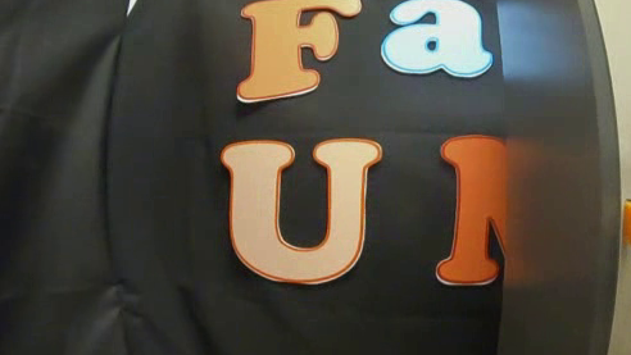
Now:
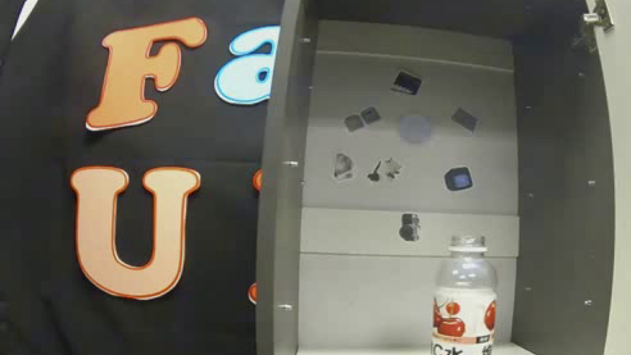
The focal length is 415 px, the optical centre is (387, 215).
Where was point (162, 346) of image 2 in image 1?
[334, 333]
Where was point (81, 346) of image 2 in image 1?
[230, 338]
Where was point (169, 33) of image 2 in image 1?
[320, 3]
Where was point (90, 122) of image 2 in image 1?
[242, 94]
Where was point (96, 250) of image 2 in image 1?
[255, 232]
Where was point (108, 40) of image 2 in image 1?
[248, 10]
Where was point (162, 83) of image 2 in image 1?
[321, 53]
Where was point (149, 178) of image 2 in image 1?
[321, 151]
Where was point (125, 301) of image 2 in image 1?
[290, 287]
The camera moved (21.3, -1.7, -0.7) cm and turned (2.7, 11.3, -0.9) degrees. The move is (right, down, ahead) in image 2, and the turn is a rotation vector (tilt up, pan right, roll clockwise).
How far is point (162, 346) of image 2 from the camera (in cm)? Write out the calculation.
In image 1: (334, 333)
Lens distortion: too large to triangulate
Estimated depth ≈ 73.4 cm
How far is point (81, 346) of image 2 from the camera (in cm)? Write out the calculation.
In image 1: (230, 338)
Lens distortion: too large to triangulate
Estimated depth ≈ 70.6 cm
